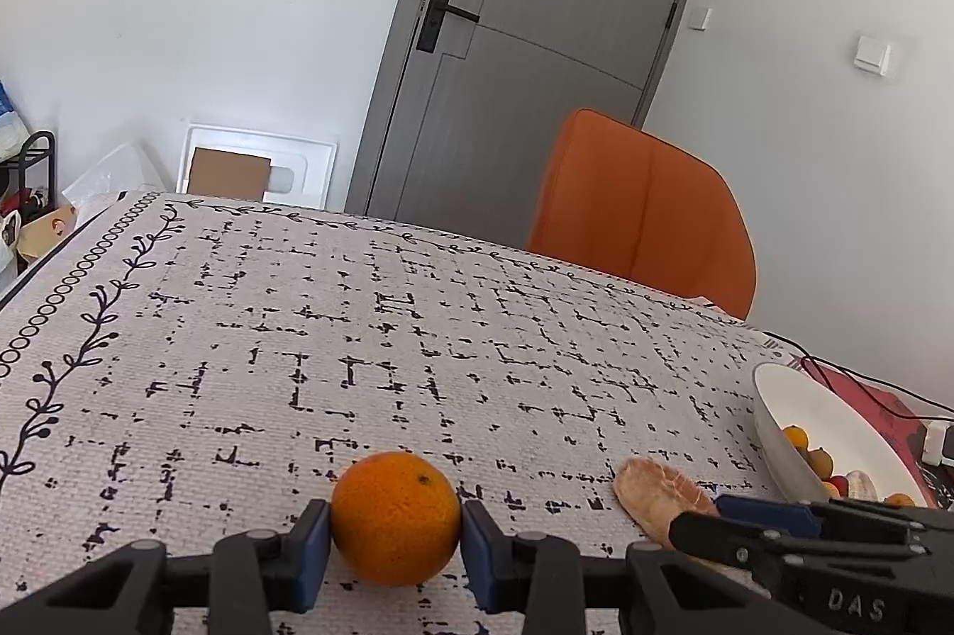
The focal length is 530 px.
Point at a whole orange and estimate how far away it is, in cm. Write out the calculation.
Position in the image: (394, 517)
Edge pixels: (395, 451), (395, 585)
Apparent size = 585 - 451 = 134 px
Actual size ~ 3.8 cm
Distance from the camera = focal length * actual size / apparent size = 530 * 3.8 / 134 = 15.0 cm
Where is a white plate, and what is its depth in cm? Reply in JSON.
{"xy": [787, 398], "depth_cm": 34.1}
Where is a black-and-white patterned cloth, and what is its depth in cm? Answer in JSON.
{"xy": [184, 376], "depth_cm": 22.3}
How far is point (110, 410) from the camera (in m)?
0.19
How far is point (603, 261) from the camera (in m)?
0.74
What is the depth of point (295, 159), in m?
1.49
